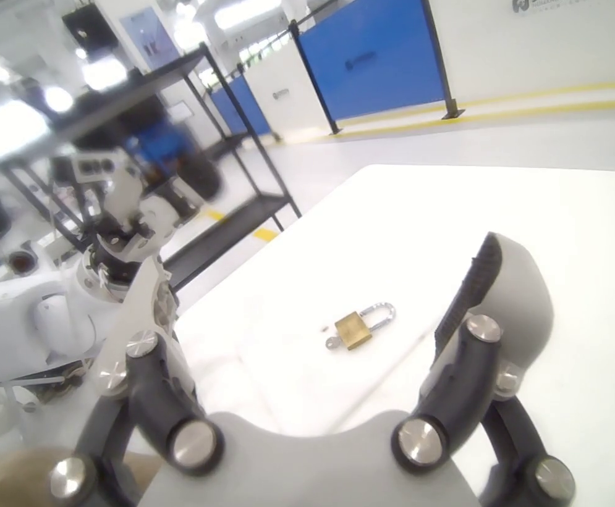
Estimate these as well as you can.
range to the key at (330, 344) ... 14.8 inches
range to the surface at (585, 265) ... 11.5 inches
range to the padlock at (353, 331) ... 14.4 inches
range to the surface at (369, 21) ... 84.9 inches
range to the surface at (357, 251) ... 19.7 inches
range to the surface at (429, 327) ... 13.0 inches
